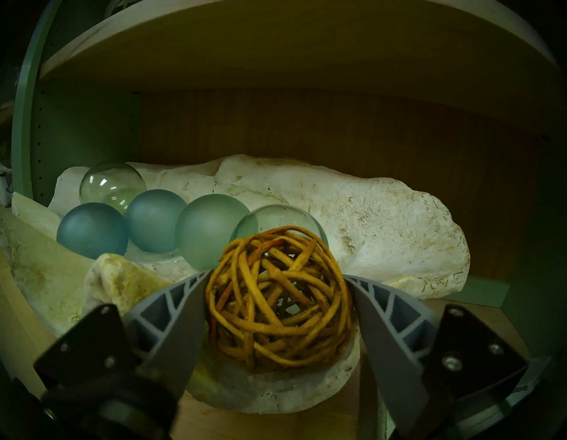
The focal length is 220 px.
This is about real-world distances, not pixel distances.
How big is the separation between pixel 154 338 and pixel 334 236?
0.193 m

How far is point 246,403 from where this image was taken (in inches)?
4.20

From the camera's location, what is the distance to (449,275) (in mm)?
136

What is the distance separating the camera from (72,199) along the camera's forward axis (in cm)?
32.6

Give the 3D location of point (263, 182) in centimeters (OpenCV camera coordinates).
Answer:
(-2.3, -5.0, 30.5)

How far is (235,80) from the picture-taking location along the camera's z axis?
35.2 cm

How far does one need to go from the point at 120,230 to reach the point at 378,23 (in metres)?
0.345

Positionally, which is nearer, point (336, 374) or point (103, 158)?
point (336, 374)

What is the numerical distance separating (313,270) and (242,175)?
0.258 metres

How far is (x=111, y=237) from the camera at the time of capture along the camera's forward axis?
0.787ft

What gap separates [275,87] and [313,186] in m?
0.245

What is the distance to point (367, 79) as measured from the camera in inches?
10.92

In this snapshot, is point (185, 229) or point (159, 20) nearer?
point (159, 20)

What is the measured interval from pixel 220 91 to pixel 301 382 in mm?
484

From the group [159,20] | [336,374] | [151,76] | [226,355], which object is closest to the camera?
[226,355]

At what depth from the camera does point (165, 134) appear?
477 millimetres

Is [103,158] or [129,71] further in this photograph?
[103,158]

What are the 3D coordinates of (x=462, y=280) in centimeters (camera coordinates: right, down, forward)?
(13.3, 4.5, 13.7)

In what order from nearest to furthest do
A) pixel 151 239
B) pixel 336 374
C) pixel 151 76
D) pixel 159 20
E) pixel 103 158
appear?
1. pixel 336 374
2. pixel 159 20
3. pixel 151 239
4. pixel 151 76
5. pixel 103 158

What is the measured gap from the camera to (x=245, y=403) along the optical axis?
106 millimetres

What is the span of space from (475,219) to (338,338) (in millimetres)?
412

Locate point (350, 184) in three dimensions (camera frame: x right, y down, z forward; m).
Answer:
(0.076, -0.036, 0.228)

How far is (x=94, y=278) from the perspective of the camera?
0.272 feet
